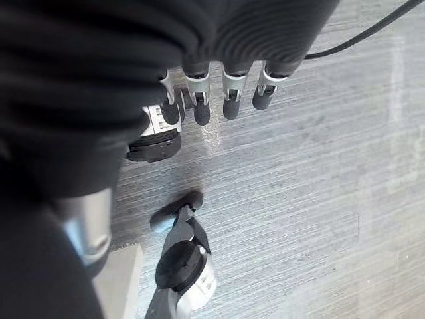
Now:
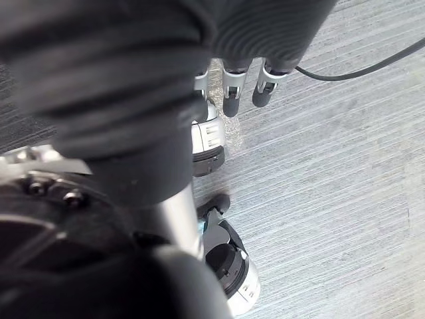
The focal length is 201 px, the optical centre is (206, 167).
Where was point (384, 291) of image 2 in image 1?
[334, 290]
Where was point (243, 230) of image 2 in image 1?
[214, 228]
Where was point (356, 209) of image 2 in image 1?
[316, 214]
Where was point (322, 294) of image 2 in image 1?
[280, 291]
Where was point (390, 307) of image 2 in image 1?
[338, 305]
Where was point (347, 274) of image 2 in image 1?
[303, 273]
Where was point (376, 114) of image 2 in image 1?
[339, 131]
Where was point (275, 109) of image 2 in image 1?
[254, 116]
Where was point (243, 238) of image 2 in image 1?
[213, 236]
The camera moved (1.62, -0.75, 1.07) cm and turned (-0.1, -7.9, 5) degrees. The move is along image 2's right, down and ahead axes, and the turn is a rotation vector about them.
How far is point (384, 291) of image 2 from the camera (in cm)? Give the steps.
In image 1: (334, 290)
Lens distortion: small
Without the rotation = (334, 290) rotated by (0.1, 7.9, -5) degrees = (389, 289)
Parallax in x = 389 − 384 = 5 px, too small to triangulate
Depth ≈ 82.7 cm
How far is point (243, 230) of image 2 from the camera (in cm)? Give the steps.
In image 1: (214, 228)
Lens distortion: small
Without the rotation = (214, 228) rotated by (0.1, 7.9, -5) degrees = (247, 226)
Parallax in x = 247 − 243 = 4 px, too small to triangulate
Depth ≈ 69.3 cm
